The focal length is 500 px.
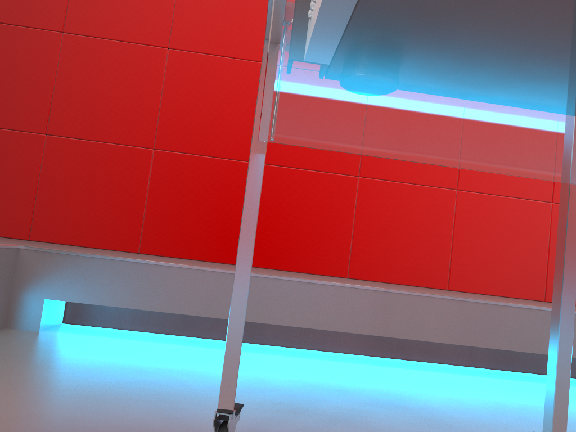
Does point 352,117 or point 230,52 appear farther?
point 230,52

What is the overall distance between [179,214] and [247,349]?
36.9 inches

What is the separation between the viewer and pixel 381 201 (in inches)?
96.5

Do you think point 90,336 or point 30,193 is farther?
point 30,193

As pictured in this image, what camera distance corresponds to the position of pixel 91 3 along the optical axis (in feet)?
7.88

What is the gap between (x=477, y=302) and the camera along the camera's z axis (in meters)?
1.63

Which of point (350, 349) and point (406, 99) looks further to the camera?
point (350, 349)

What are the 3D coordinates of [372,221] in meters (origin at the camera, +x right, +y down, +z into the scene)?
(0.41, 0.03, 2.44)

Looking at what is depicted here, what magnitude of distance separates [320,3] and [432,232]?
2.26 meters

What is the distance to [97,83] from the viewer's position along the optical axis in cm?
238

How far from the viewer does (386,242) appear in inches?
96.0

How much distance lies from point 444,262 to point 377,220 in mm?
391

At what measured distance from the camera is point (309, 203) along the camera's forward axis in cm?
242

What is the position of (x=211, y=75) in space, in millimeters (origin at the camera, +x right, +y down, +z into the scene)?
(-371, -686, 2427)

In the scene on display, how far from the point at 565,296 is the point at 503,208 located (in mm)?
1820

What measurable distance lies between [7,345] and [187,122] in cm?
137

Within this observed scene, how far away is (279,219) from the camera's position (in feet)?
7.88

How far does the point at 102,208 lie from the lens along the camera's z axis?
7.66 feet

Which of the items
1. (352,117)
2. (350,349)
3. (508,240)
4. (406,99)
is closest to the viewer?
(406,99)

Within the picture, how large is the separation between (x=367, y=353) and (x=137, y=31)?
1.82 m

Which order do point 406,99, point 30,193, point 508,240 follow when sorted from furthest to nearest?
1. point 508,240
2. point 30,193
3. point 406,99

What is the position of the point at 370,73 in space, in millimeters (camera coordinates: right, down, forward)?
(71, -122, 427)

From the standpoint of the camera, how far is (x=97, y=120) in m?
2.36
